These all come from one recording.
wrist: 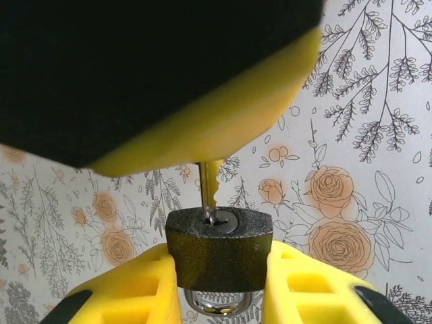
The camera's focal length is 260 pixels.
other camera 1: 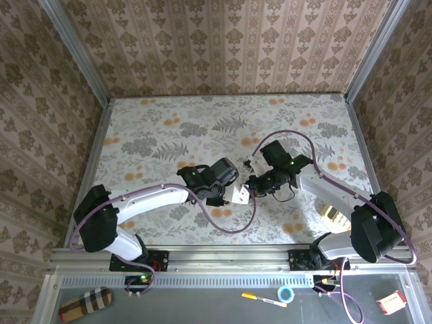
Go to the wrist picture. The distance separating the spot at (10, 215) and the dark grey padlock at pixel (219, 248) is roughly 0.35 m.
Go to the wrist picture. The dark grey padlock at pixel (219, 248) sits 0.07 m from the camera.
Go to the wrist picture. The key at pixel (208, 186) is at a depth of 0.07 m.
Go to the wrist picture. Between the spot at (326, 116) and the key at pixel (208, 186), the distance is 0.12 m.
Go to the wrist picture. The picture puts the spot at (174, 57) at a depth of 0.03 m.
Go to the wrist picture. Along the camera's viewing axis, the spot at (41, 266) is 0.30 m out.
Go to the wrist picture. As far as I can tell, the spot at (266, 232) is 0.07 m from the camera.
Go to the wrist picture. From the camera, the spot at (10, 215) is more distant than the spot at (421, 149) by 0.16 m.
